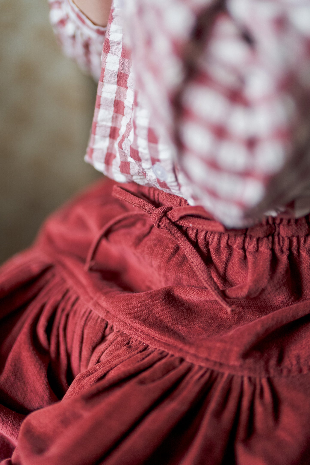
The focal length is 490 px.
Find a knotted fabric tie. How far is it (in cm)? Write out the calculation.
Pixel: (170, 227)
Endpoints: (112, 195), (232, 307)
Size in the image = √((232 - 112)² + (307 - 195)²) = 164 px
Real size ≈ 11.0 cm
Depth = focal length · real size / size in the image = 490 · 11.0 / 164 = 32.9 cm
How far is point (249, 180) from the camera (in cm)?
24.3
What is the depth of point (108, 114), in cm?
34.2
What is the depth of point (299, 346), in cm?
29.7
